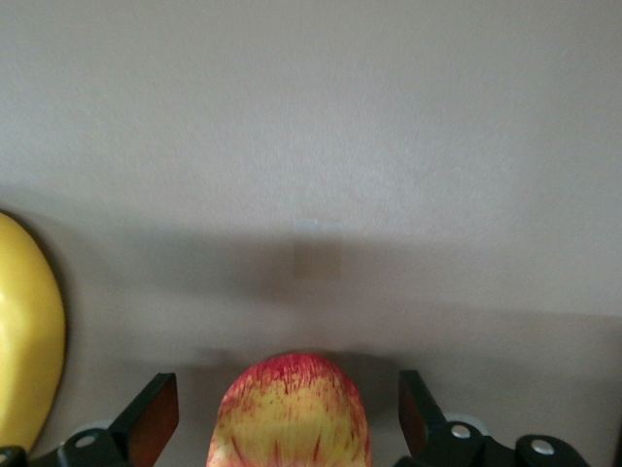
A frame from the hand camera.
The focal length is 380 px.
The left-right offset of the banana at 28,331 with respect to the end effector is 12 cm left.
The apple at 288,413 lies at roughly 14 cm from the camera.
